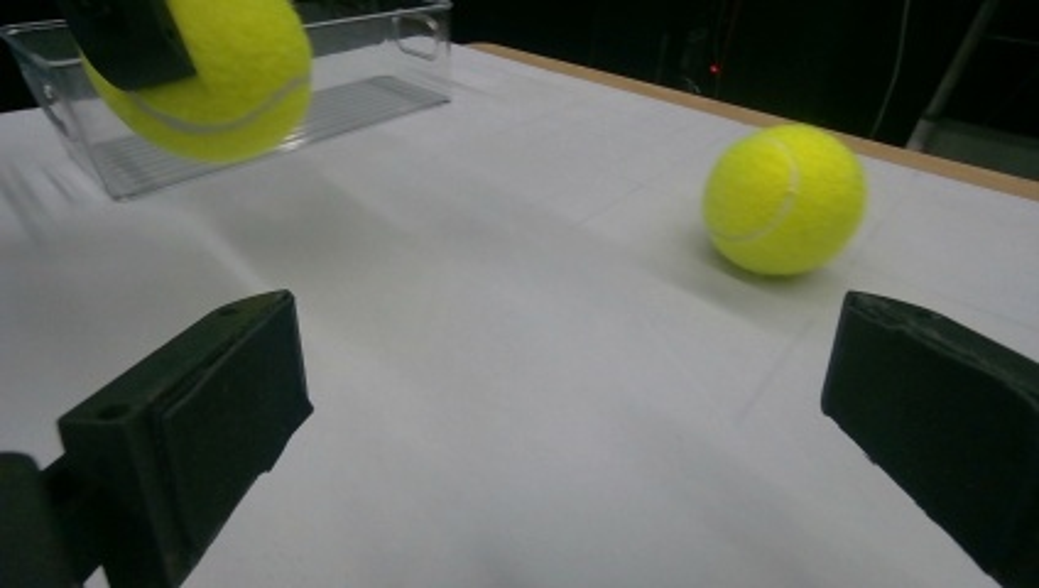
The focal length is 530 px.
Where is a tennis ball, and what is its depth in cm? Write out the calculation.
Location: (785, 192)
Opposite edges: (750, 268), (819, 130)
Span in pixels = √((819 - 750)² + (268 - 130)²) = 154 px
Actual span ≈ 6.2 cm
Distance = focal length × actual span / span in pixels = 530 × 6.2 / 154 = 21.3 cm
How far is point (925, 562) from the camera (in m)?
0.14
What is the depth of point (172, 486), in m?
0.06
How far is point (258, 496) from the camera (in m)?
0.15
